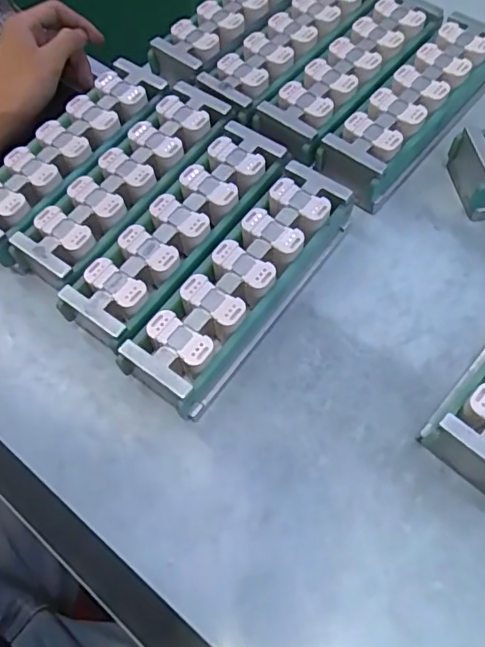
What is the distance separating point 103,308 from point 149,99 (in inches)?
7.80

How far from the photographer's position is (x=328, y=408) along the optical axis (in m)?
0.35

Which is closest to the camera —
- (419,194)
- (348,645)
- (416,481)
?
(348,645)

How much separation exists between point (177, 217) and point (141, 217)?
0.087 ft

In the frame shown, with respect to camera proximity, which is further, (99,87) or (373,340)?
(99,87)

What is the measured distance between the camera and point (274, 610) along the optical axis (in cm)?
30.2

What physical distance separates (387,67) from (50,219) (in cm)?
30.0

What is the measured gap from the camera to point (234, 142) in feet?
1.31

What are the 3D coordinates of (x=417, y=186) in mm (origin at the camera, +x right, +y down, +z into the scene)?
(143, -111, 428)

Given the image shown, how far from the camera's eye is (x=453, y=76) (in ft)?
1.39

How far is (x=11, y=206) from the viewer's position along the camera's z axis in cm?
38.1

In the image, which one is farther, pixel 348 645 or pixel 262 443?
pixel 262 443

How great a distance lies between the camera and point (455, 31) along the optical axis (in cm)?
44.7

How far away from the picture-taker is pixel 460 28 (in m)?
0.45

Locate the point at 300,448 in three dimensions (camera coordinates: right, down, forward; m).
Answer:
(0.037, 0.080, 0.340)

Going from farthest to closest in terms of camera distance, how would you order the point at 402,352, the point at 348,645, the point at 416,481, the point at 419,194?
the point at 419,194, the point at 402,352, the point at 416,481, the point at 348,645

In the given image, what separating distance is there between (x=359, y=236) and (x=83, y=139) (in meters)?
0.23

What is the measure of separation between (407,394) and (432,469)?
4.9cm

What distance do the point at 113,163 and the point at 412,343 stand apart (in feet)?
0.84

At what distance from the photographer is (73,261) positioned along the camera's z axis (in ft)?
1.20

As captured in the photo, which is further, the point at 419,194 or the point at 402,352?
the point at 419,194

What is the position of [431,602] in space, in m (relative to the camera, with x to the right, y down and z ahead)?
(0.107, 0.159, 0.301)

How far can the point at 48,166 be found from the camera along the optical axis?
1.299 feet
